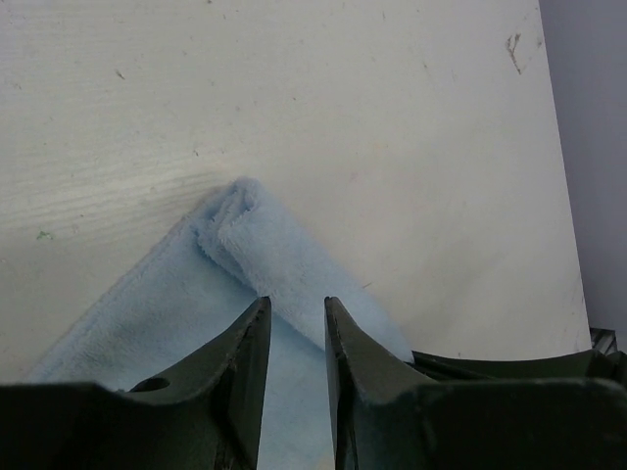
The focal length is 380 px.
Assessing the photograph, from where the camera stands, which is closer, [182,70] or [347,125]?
[182,70]

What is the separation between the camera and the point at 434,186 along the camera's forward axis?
0.349m

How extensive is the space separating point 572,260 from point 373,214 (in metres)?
0.392

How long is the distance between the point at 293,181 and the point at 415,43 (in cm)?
18.7

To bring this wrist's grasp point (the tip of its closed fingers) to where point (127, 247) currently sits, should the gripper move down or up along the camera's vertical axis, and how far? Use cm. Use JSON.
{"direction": "up", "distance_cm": 2.0}

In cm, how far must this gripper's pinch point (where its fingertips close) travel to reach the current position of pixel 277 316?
7.8

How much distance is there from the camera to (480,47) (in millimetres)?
400

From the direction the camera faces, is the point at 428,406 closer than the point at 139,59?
Yes

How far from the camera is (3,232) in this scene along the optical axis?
0.167 meters

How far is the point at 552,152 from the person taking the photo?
49.9 cm

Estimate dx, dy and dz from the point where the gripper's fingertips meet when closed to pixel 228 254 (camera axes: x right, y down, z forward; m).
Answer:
(-0.042, -0.016, 0.062)

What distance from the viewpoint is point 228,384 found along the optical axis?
73mm

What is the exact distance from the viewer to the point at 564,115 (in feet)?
1.782

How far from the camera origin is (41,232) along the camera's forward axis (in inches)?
6.90

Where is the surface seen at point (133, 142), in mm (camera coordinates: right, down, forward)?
(-98, -50, 199)

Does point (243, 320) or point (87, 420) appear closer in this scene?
point (87, 420)

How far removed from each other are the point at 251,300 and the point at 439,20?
0.315 meters

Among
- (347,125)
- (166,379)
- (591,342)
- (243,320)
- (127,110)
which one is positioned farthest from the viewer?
(591,342)

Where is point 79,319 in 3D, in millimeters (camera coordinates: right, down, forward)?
(-117, 40, 183)

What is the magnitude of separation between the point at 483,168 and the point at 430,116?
96mm

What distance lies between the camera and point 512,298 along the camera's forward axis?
43.1 centimetres

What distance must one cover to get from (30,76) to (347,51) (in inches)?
8.01

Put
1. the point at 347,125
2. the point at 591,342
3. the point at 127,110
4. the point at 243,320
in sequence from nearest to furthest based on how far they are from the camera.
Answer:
1. the point at 243,320
2. the point at 127,110
3. the point at 347,125
4. the point at 591,342

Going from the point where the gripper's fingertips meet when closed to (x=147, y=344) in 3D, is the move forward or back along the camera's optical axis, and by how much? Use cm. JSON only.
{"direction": "forward", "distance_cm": 5.3}

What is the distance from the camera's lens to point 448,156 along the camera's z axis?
0.362 metres

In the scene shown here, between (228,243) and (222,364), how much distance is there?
131mm

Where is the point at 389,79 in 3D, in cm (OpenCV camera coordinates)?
(5.8, -13.2, 31.6)
